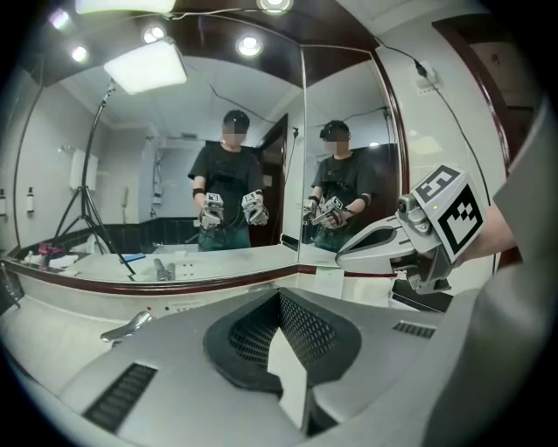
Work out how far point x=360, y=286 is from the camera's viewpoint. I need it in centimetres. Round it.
38 cm
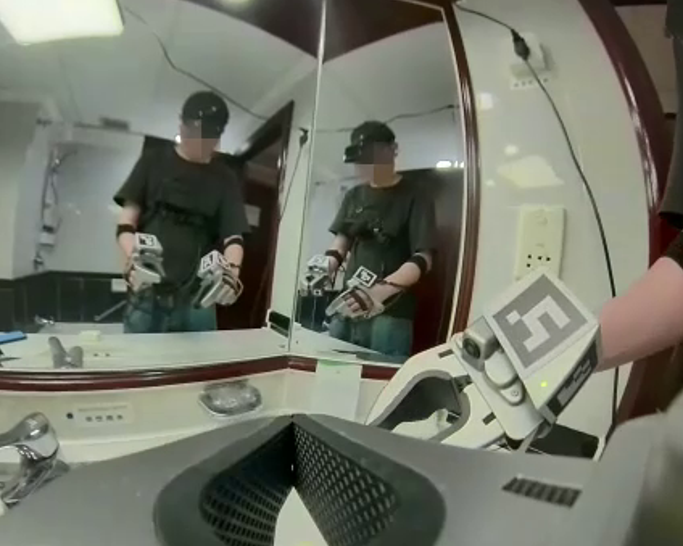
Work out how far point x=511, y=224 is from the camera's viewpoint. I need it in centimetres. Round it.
48 cm
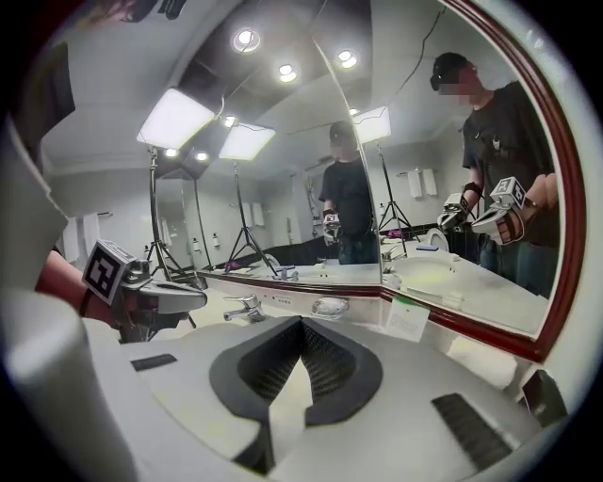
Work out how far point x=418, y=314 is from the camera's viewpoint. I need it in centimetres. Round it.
21 cm
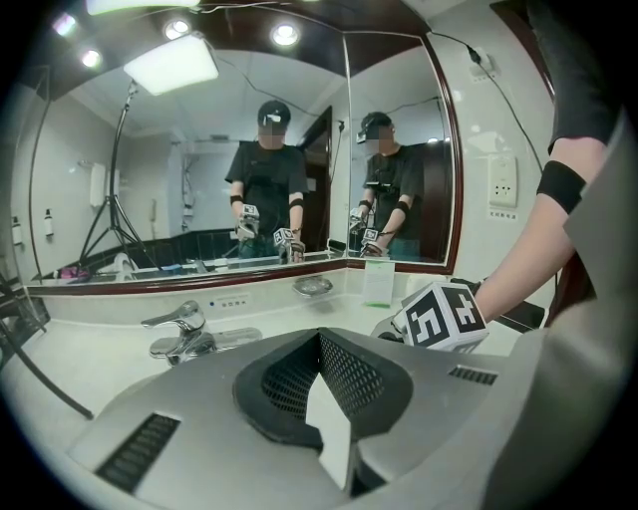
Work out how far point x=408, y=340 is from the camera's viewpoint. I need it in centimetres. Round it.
16 cm
